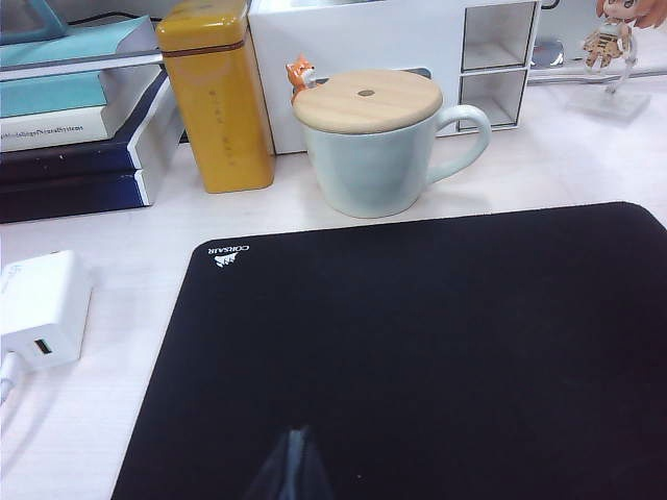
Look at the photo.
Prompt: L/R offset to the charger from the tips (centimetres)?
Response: Measured sideways from the fingers, the position of the charger is 17.1 centimeters to the left.

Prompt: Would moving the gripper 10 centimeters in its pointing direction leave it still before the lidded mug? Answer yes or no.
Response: Yes

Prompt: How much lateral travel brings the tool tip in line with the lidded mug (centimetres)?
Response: Measured sideways from the fingers, the position of the lidded mug is 2.8 centimeters to the right.

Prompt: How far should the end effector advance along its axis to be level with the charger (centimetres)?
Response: The forward distance from the fingertips along the gripper's pointing direction to the charger is 15.6 centimeters.

